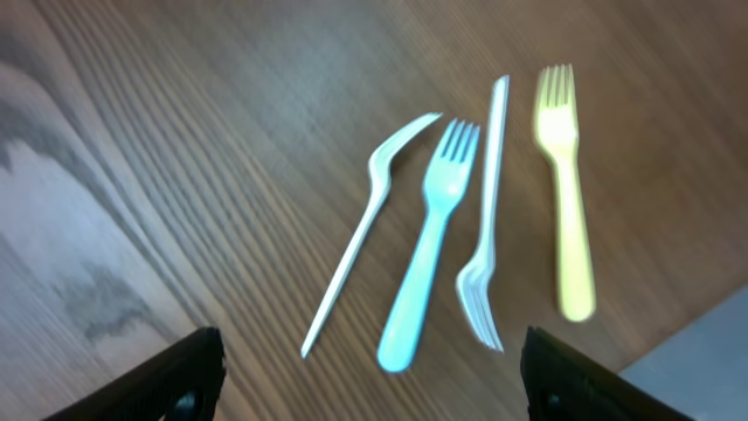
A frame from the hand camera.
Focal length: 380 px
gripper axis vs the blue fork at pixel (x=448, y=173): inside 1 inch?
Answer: No.
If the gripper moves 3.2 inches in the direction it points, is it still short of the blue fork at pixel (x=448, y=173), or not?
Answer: Yes.
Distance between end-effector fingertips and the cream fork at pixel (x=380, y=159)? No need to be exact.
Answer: 6 inches.
